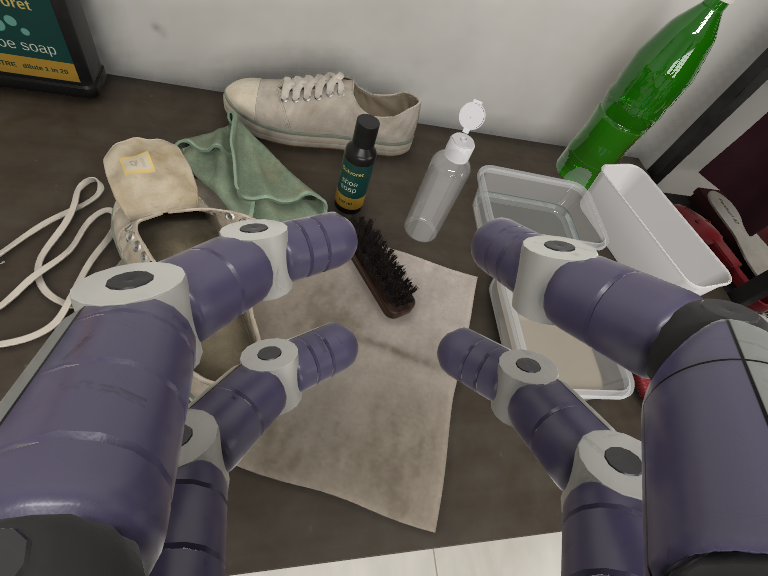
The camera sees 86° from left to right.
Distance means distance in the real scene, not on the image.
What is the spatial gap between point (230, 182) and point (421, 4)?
0.343 metres

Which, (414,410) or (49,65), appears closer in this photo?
(414,410)

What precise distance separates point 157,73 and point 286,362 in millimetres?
588

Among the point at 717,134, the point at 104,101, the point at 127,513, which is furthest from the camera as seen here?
the point at 717,134

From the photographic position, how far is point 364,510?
1.154ft

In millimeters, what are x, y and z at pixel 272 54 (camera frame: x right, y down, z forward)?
(-156, -326, 572)

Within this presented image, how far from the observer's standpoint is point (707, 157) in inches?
32.74

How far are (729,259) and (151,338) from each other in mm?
886

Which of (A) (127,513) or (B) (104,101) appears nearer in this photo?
(A) (127,513)

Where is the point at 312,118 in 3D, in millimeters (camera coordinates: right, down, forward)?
(-96, -228, 551)

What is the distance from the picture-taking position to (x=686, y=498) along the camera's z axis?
0.203 feet

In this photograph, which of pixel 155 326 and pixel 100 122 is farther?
pixel 100 122

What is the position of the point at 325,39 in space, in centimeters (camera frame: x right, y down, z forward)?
(-8.0, -34.2, 56.2)

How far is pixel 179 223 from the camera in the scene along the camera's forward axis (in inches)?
17.48

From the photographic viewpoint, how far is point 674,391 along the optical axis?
84 mm

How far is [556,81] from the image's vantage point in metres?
0.653

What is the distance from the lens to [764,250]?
73.1 cm

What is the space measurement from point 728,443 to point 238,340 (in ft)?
1.241

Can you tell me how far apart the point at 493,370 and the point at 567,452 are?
0.048 m

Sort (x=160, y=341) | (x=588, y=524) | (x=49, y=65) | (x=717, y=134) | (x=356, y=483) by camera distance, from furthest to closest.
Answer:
1. (x=717, y=134)
2. (x=49, y=65)
3. (x=356, y=483)
4. (x=588, y=524)
5. (x=160, y=341)

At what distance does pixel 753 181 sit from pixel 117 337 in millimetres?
774

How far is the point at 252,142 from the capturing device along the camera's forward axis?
20.79 inches

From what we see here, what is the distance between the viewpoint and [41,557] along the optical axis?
4.8 centimetres
